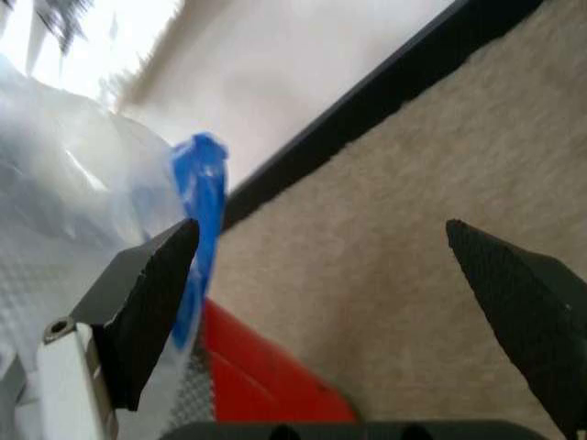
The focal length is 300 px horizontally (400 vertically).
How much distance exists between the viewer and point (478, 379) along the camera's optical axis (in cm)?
19.6

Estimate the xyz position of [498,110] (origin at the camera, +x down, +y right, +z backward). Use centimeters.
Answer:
(-7.3, 17.9, -25.5)

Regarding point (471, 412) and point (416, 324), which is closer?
point (471, 412)

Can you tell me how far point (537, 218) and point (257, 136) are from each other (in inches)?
12.24

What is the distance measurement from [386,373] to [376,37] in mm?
239

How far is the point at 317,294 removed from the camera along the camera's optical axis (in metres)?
0.339

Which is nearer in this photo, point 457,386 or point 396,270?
point 457,386

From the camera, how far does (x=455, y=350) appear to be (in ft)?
0.698

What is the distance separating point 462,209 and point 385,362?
0.116 m

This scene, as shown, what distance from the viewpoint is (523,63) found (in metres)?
0.251

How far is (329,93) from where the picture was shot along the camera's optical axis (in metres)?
0.349

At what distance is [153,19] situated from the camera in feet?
0.920

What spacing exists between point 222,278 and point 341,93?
30.8 centimetres

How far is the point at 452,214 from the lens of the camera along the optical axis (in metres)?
0.253

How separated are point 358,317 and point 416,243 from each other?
0.076 metres

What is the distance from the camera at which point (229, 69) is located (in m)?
0.345

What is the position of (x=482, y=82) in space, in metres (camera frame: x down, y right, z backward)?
(-0.097, 0.178, -0.274)

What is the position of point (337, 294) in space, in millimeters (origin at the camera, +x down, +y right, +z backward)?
(58, 50, -317)

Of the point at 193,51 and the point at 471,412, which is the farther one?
the point at 193,51

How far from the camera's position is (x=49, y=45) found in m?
0.322

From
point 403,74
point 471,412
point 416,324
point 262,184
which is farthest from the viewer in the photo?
point 262,184

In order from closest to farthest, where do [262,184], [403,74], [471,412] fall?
[471,412]
[403,74]
[262,184]

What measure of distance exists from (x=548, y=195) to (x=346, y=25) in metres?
0.202
